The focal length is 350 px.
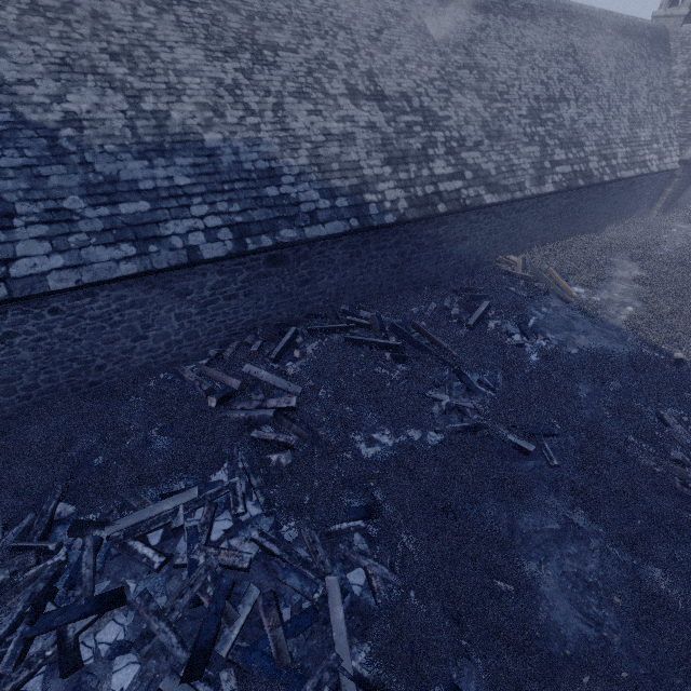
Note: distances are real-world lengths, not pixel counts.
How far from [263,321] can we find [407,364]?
4.00 m

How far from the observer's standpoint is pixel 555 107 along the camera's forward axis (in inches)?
568

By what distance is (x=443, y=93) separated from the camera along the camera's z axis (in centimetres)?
1172

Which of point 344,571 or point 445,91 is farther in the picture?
point 445,91

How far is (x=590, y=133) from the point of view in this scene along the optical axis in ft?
49.5

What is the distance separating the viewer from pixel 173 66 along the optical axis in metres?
7.80

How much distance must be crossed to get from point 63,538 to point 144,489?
124cm

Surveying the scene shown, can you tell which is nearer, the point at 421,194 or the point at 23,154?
the point at 23,154

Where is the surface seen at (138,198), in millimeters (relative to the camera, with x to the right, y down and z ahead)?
(-4177, -2978, 6980)

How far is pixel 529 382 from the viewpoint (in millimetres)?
8508

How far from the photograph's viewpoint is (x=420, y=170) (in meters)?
10.4

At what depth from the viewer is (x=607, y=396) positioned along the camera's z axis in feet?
27.5

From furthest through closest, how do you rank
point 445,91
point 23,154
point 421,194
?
point 445,91 > point 421,194 > point 23,154

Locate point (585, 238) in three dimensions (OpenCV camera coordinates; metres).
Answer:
(11.56, -5.17, 16.62)

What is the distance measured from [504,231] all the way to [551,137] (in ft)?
14.9

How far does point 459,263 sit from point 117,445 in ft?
38.1

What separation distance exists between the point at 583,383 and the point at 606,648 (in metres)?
5.85

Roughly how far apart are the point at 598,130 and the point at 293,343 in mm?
17051

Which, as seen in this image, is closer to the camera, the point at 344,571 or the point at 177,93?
the point at 344,571

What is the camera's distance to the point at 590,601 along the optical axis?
5266 millimetres

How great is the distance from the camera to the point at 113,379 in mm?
7867

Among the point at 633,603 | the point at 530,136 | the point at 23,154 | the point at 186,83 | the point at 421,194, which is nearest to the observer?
the point at 633,603

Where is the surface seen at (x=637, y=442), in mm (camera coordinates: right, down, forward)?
(6155, 2036, 7281)
